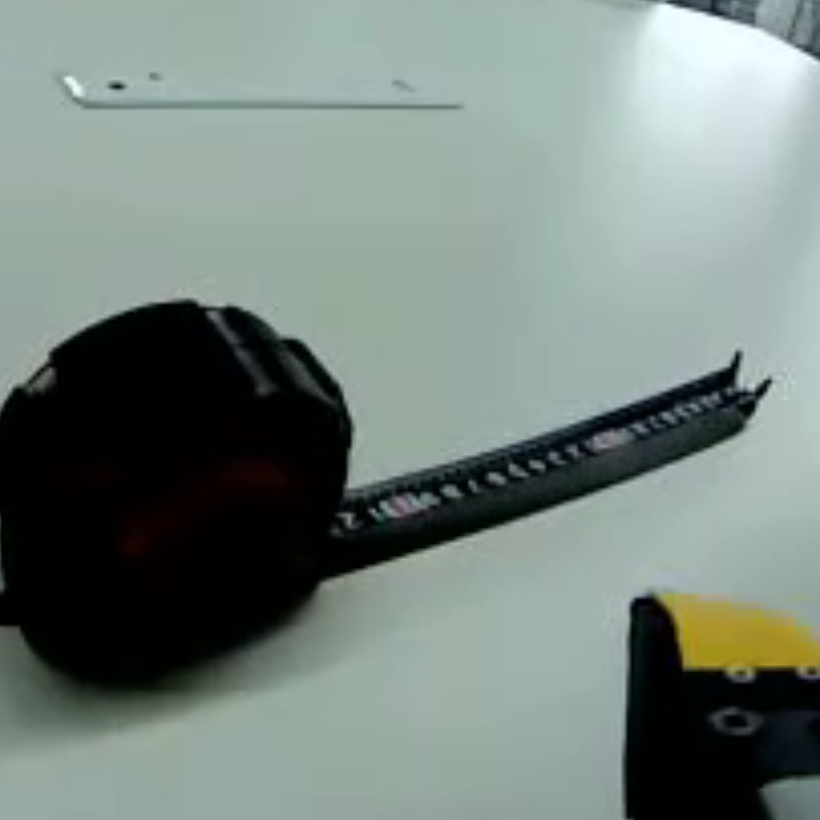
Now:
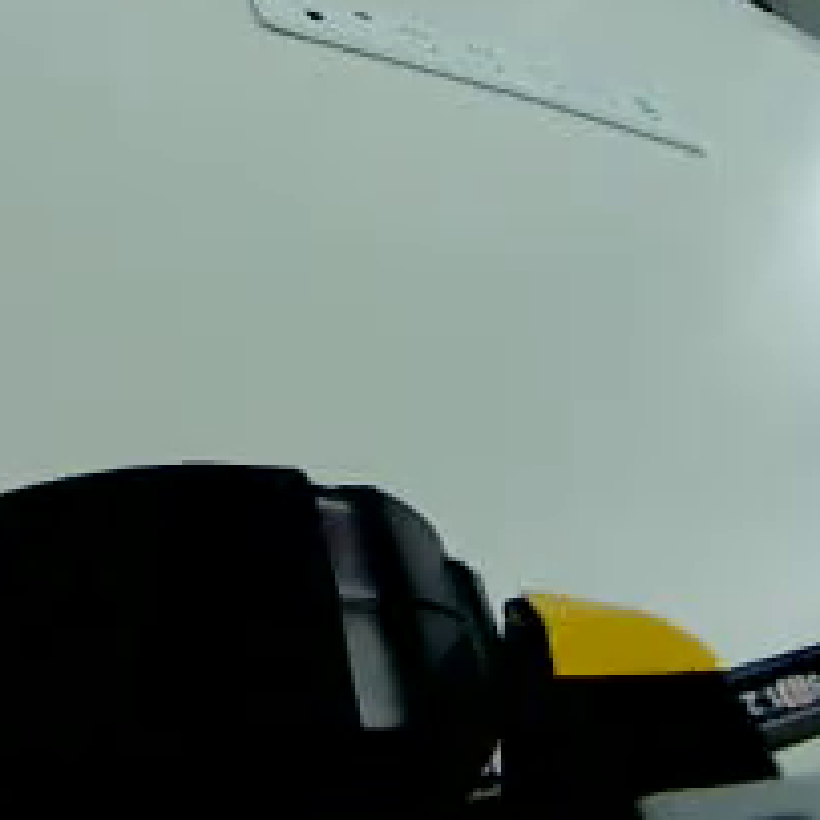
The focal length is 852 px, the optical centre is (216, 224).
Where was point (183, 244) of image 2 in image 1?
[85, 269]
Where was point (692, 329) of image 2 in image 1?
[481, 238]
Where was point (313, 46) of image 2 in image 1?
[127, 110]
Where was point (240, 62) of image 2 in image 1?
[80, 135]
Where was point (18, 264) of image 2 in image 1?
out of view
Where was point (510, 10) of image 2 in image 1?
[281, 37]
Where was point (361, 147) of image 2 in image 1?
[189, 174]
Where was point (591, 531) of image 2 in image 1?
[433, 381]
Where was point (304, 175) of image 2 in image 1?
[154, 203]
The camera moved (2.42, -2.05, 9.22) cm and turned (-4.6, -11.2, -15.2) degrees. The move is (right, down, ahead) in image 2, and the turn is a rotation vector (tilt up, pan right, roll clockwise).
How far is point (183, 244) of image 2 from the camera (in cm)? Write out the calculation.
In image 1: (85, 269)
Lens distortion: small
Corrected for the turn = (85, 269) rotated by (4.6, 11.2, 15.2) degrees = (253, 187)
Parallax in x = 253 - 183 = 70 px
Pixels from centre = 253 - 216 = 37 px
Depth = (focal length * move right - pixels from centre * move ahead) / parallax = (852 * 2.42 - 37 * 9.22) / 70 = (2061.84 - 341.14) / 70 = 1720.7 / 70 = 24.6 cm
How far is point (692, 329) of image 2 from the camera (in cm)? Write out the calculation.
In image 1: (481, 238)
Lens distortion: too large to triangulate
Depth ~ 30.2 cm
